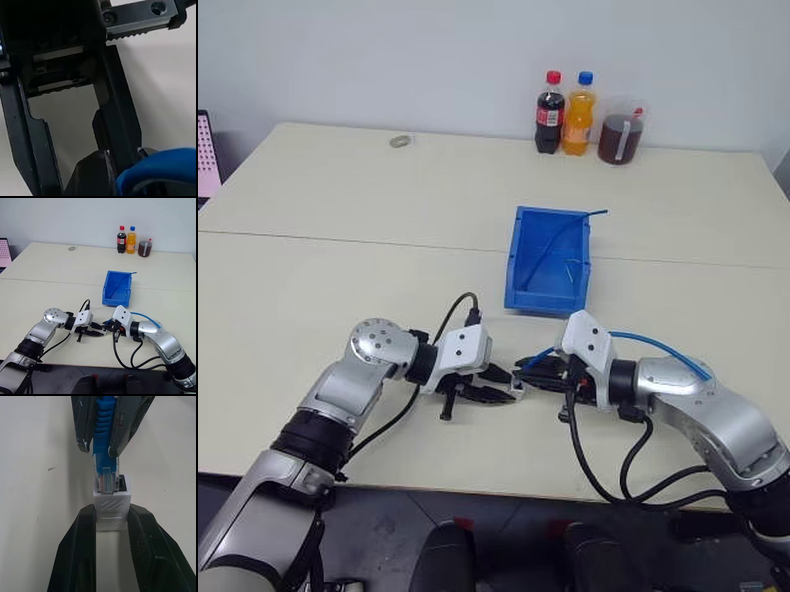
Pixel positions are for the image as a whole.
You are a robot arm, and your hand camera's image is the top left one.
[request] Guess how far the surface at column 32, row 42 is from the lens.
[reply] 13.1 centimeters
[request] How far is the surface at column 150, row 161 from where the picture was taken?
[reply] 6.9 centimeters
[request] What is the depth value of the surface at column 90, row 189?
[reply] 7.5 centimeters
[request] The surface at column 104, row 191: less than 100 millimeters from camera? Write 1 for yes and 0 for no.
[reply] 1
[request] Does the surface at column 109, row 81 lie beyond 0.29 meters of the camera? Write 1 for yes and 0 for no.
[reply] 0
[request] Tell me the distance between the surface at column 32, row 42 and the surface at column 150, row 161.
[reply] 7.7 centimeters
